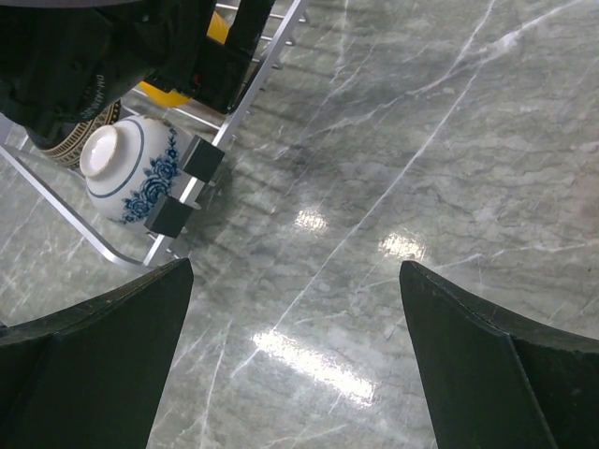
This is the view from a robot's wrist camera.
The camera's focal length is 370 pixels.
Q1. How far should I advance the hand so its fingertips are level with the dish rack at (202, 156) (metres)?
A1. 0.146 metres.

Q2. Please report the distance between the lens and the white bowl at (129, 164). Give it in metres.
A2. 0.304 metres.

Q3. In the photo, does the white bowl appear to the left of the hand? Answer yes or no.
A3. Yes.

